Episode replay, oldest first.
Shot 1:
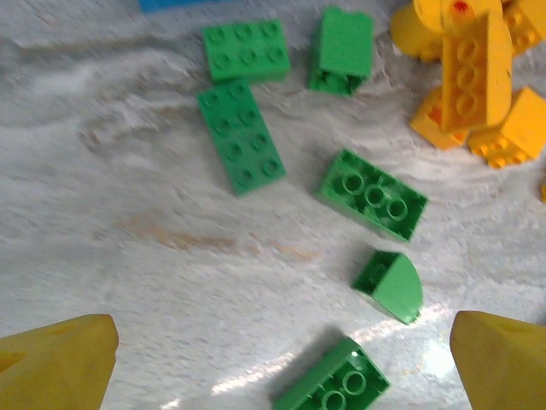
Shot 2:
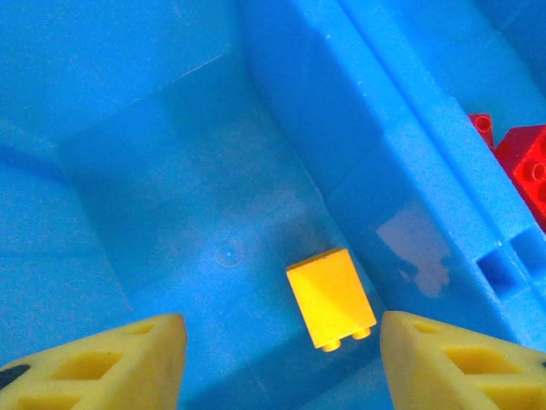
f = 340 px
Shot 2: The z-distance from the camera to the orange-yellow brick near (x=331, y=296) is 6.3 in.
